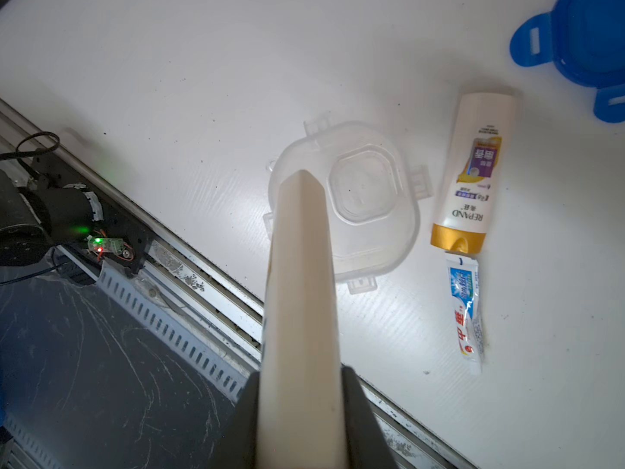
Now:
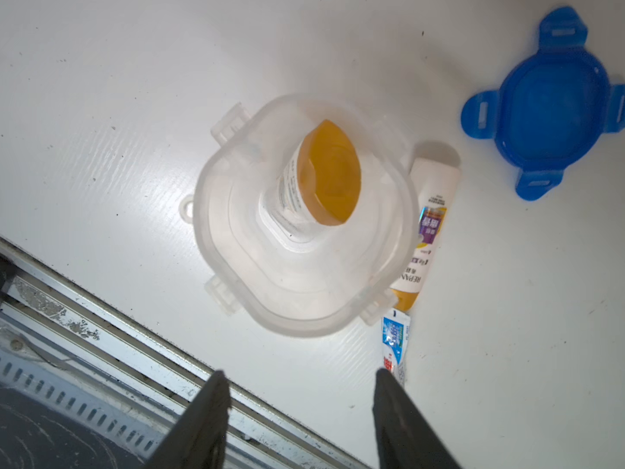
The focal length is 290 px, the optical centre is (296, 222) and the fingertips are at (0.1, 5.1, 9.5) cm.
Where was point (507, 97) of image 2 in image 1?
[561, 15]
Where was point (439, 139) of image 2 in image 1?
[488, 75]
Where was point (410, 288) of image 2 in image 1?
[473, 227]
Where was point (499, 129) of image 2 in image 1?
[557, 50]
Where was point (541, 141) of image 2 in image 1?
[618, 51]
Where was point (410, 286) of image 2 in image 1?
[472, 226]
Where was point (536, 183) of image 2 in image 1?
[620, 100]
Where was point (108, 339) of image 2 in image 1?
[210, 290]
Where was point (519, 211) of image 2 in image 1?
[604, 137]
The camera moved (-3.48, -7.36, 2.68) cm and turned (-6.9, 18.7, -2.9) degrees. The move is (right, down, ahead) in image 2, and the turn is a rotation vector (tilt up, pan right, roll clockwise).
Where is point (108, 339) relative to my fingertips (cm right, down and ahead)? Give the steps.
Match in image 1: (210, 290)
Lens distortion: small
Corrected for the turn = (210, 290) rotated by (6.9, -18.7, 2.9) degrees = (92, 254)
Shift in y = 254 - 339 = -85 px
Pixels from centre = 254 - 222 = 32 px
Depth = (focal length * move down - pixels from centre * move ahead) / shift = (290 * (-7.36) - 32 * 2.68) / (-85) = (-2134.4 - 85.76) / (-85) = -2220.16 / (-85) = 26.1 cm
Right of the camera: about -17.0 cm
Down from the camera: about 9.9 cm
Offset = (right, down, depth) - fingertips = (-17.0, 9.9, 26.1) - (0.1, 5.1, 9.5) = (-17.1, 4.8, 16.6) cm
Is that point where the fingertips would close? no
